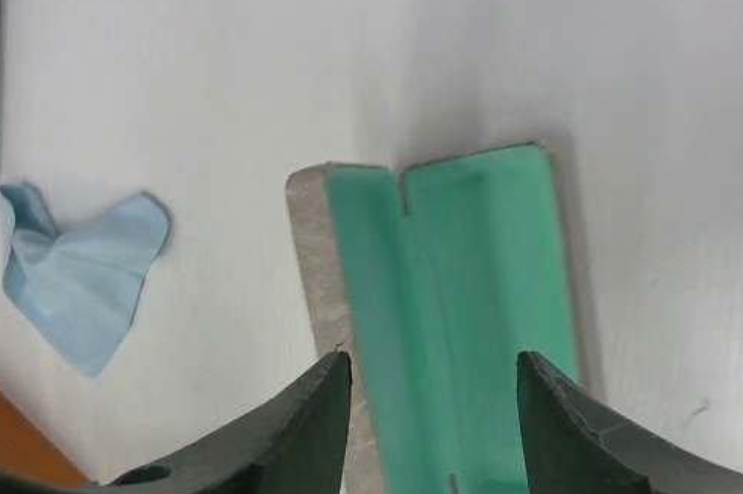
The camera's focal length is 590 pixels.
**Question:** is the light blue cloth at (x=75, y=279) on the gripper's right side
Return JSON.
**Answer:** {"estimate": false}

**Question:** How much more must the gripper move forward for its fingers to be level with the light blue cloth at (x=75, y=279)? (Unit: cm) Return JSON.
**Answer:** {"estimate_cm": 13.0}

